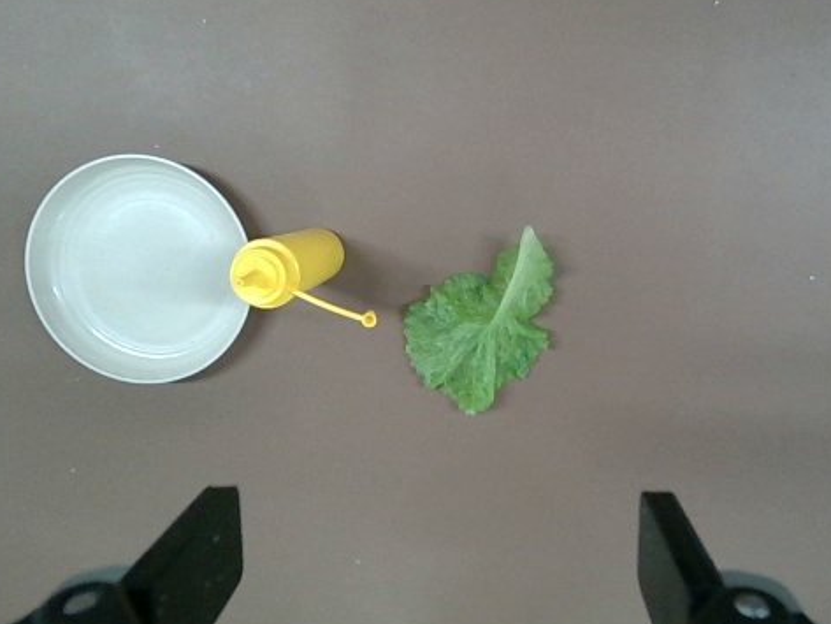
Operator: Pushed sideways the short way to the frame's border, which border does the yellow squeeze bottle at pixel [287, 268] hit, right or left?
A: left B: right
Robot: A
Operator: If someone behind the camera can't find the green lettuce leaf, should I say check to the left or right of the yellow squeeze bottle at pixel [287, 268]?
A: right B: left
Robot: A
